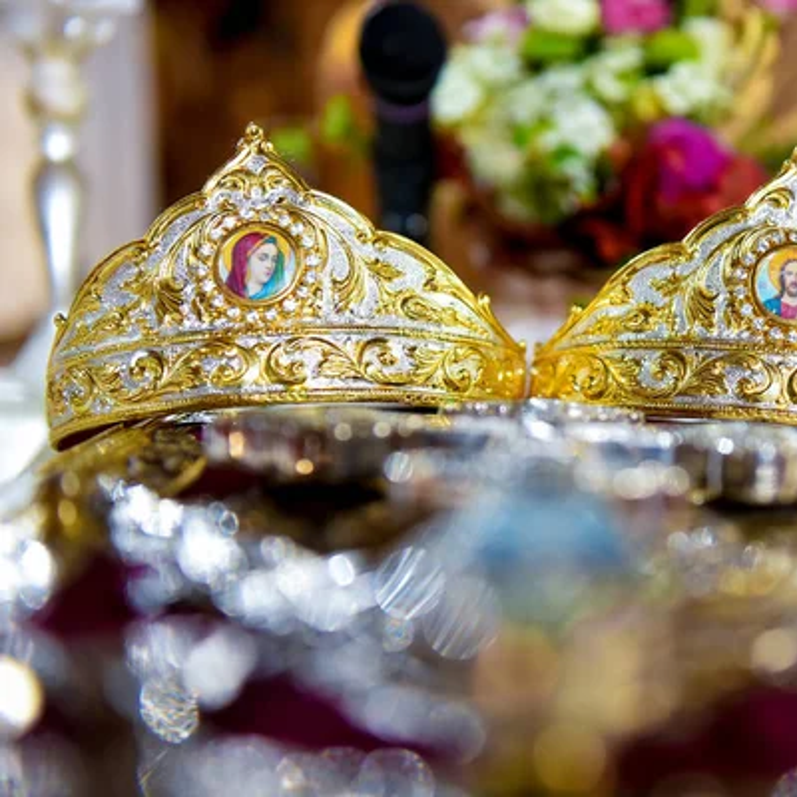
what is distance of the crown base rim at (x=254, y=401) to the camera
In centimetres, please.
Approximately 69.2 cm.
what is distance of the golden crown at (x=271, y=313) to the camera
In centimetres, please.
Approximately 69.5 cm.
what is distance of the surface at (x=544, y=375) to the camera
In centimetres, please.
Approximately 73.8 cm.
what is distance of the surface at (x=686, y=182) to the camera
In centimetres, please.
Approximately 108.7 cm.
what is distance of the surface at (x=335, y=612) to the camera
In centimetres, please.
Approximately 54.1 cm.
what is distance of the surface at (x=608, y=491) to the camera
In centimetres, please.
Approximately 56.7 cm.
